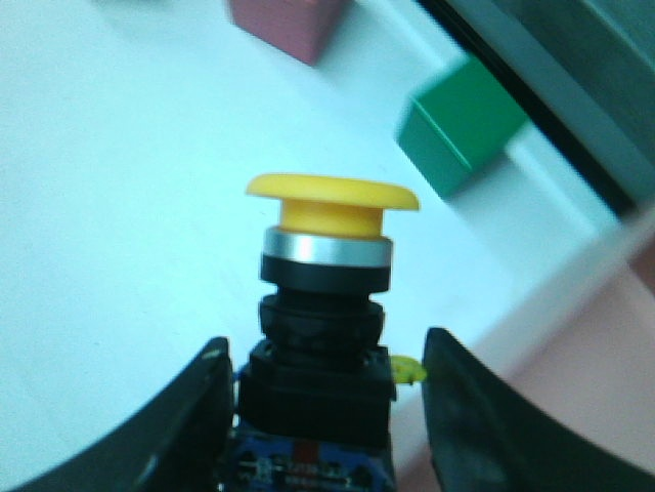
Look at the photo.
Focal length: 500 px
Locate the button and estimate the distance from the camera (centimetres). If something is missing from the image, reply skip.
[326, 306], 9.6 centimetres
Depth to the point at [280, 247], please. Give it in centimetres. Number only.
9.7
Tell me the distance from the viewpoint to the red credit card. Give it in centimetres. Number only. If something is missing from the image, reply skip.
skip
